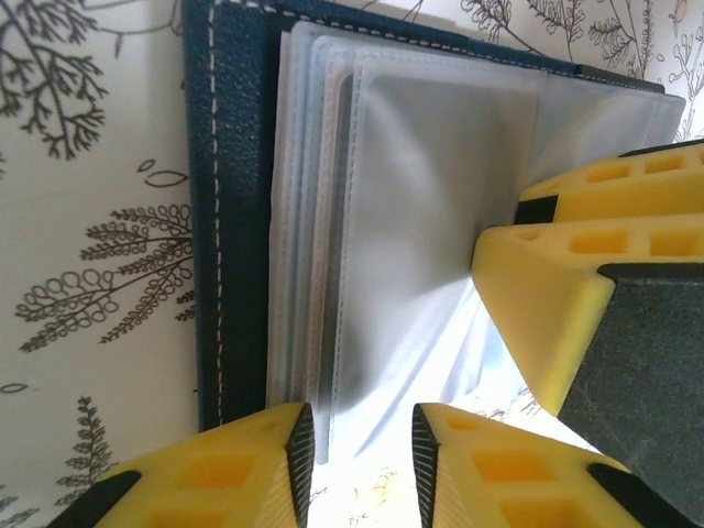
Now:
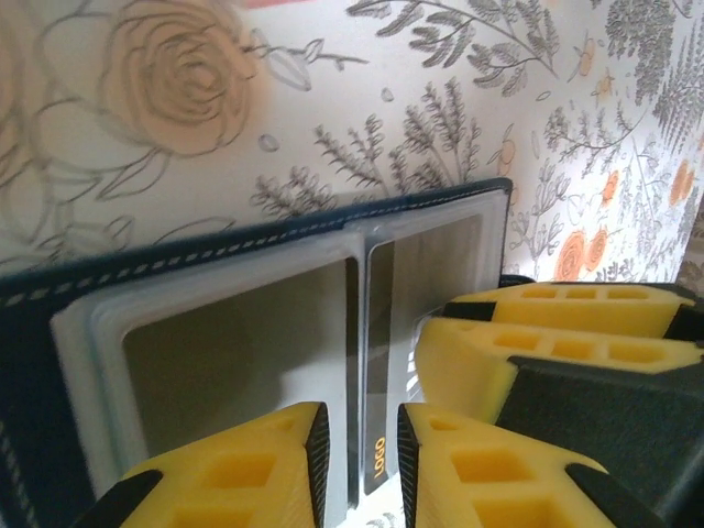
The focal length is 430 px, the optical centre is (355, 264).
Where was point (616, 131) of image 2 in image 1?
out of view
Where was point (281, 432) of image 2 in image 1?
on the gripper
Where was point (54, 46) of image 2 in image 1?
out of view
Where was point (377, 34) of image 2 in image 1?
out of view
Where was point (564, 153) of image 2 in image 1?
out of view
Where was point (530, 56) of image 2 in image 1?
out of view
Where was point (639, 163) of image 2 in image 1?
out of view
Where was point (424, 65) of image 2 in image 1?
out of view
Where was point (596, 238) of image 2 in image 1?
out of view
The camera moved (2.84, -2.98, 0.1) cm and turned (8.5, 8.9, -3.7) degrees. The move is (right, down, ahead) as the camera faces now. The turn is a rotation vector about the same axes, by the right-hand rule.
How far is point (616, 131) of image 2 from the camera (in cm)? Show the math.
Same point in image 1: out of view, so can't triangulate
Depth by eye ≈ 23.2 cm
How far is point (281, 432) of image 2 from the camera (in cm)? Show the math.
Same point in image 1: it moves with the camera, so can't triangulate
Depth by eye ≈ 7.5 cm
